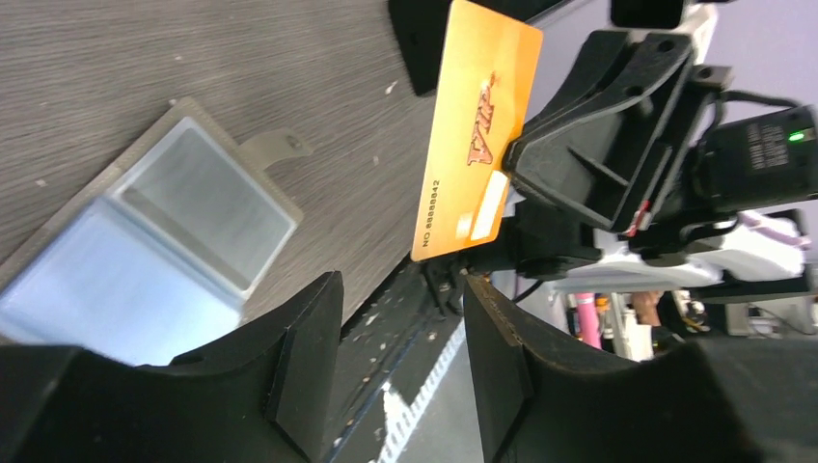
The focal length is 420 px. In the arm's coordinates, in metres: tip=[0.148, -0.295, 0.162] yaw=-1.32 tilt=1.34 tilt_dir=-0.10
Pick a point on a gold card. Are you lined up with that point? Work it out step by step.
Gold card: pixel (492, 45)
Where the gripper would land if it went straight down: (199, 306)
Error right in the image ≈ -0.011 m (measured in the arm's xy plane; from this camera angle, the point appears right of the landing spot)
Error up in the image ≈ 0.073 m
Image right, in the arm's axes = (cos(yaw), sin(yaw)) = (cos(-1.32), sin(-1.32)) = (0.248, -0.969)
Image up, in the arm's axes = (-sin(yaw), cos(yaw)) = (0.969, 0.248)
Move = error right × image right + error up × image up = -0.011 × (0.248, -0.969) + 0.073 × (0.969, 0.248) = (0.068, 0.029) m
New position = tip + move = (0.148, -0.295) + (0.068, 0.029) = (0.216, -0.266) m
Distance to move = √(0.068² + 0.029²) = 0.074 m
Lined up (within 0.02 m)? 0.074 ≥ 0.02, so no
